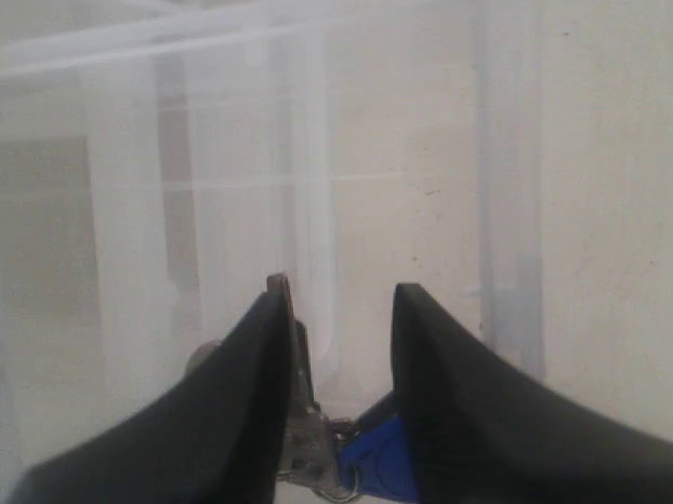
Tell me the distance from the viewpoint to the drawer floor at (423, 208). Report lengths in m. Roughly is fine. 0.30 metres
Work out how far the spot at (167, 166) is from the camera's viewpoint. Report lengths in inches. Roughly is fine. 14 inches
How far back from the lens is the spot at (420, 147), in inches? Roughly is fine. 11 inches
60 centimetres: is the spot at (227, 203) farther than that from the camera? No
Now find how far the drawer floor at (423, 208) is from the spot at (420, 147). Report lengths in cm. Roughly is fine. 3 centimetres
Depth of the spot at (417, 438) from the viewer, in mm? 100 millimetres
